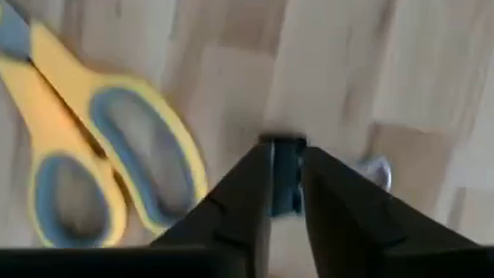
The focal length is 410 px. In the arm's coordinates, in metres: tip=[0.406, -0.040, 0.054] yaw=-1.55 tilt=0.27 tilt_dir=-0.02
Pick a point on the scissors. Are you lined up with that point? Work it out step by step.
Scissors: pixel (83, 155)
Going straight down, the gripper lands at: (276, 122)
Error right in the picture: about -0.078 m
Error up in the picture: about -0.013 m
Picture right, in the arm's axes = (cos(yaw), sin(yaw)) = (cos(-1.55), sin(-1.55)) = (0.021, -1.000)
Picture up, in the arm's axes = (-sin(yaw), cos(yaw)) = (1.000, 0.021)
Move = error right * picture right + error up * picture up = -0.078 * (0.021, -1.000) + (-0.013) * (1.000, 0.021) = (-0.015, 0.078) m
New position = tip + move = (0.406, -0.040) + (-0.015, 0.078) = (0.391, 0.038) m
Distance to move = sqrt((-0.015)^2 + 0.078^2) = 0.079 m
Lined up (within 0.02 m)? 0.079 >= 0.02, so no
